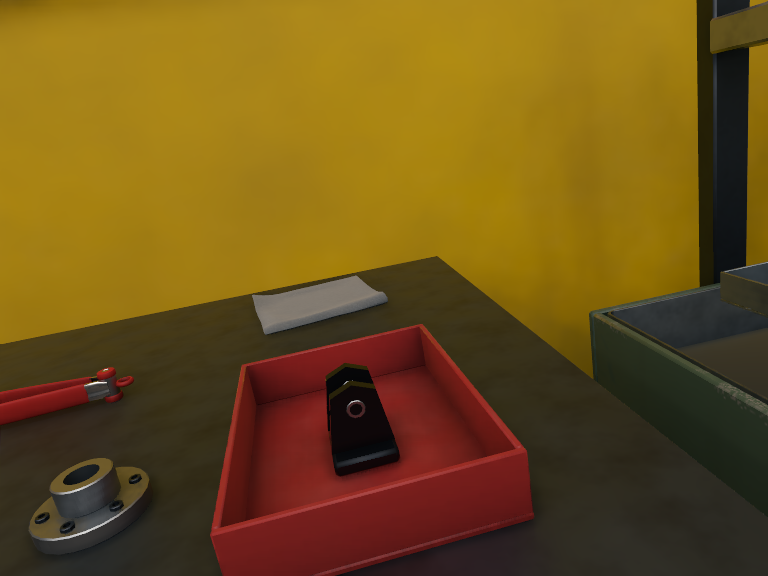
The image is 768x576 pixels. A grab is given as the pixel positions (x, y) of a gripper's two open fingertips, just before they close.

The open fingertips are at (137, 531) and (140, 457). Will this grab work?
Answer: No

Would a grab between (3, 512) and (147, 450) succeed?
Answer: No

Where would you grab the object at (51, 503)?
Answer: [[8, 548], [167, 472]]

